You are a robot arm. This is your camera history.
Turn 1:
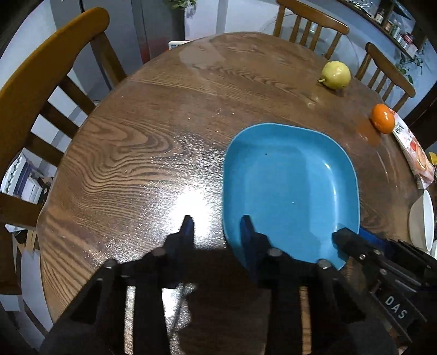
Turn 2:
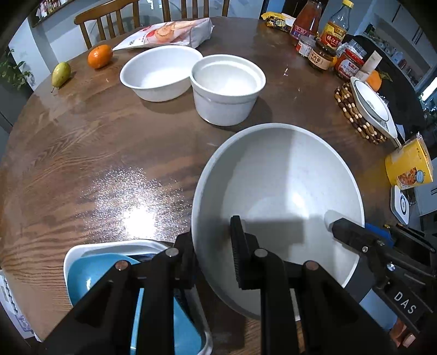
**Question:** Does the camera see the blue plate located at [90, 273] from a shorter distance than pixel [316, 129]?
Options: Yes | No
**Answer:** Yes

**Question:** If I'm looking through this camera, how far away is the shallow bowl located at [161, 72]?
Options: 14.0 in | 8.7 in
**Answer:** 8.7 in

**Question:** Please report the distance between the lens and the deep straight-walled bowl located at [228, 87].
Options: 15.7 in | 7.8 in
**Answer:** 7.8 in

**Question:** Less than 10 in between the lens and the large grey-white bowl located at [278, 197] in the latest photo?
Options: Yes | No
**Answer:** Yes

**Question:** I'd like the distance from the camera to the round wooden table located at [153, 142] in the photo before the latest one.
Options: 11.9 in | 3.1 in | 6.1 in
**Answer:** 6.1 in

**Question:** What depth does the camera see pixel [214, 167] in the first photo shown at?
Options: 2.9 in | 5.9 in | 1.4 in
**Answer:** 5.9 in

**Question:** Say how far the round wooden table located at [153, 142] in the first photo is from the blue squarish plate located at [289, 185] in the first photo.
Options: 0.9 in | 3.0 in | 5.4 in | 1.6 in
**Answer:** 5.4 in

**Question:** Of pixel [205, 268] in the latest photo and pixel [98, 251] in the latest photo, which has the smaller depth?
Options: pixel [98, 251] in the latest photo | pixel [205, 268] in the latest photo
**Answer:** pixel [205, 268] in the latest photo

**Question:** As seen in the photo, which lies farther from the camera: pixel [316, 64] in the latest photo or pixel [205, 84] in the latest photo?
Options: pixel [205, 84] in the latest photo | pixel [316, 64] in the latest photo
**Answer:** pixel [316, 64] in the latest photo

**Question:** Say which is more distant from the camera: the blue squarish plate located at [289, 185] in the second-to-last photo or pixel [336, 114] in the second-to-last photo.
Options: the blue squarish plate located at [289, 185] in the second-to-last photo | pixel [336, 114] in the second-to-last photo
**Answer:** pixel [336, 114] in the second-to-last photo

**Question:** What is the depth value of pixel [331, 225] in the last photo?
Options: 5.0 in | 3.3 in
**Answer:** 5.0 in

